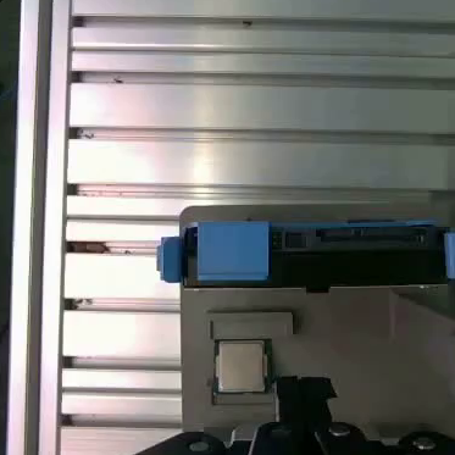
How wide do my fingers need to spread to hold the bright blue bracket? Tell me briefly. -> Around 2.7 centimetres, I'd say.
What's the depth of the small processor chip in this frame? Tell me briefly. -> Roughly 31.5 centimetres from the viewpoint.
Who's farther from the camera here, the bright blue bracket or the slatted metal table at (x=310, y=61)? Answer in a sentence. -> The slatted metal table lies farther out.
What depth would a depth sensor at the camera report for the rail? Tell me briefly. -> Somewhere near 34.1 centimetres.
